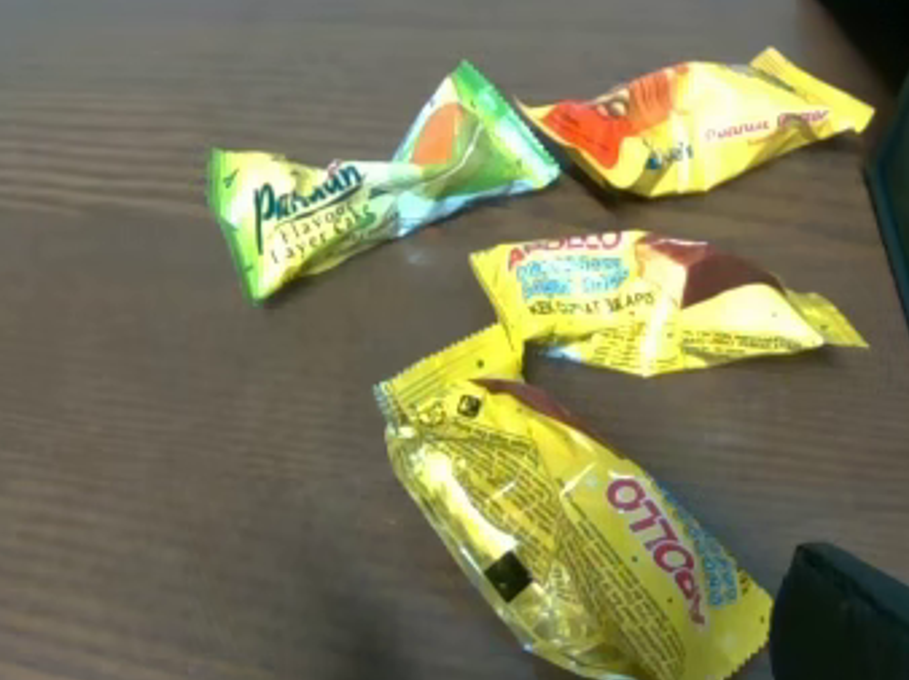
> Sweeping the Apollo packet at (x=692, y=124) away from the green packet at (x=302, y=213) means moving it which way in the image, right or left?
right
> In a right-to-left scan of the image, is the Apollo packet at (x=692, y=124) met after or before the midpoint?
before
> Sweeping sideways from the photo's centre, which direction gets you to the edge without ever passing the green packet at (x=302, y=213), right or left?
right
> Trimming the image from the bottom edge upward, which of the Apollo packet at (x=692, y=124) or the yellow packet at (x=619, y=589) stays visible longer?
the Apollo packet
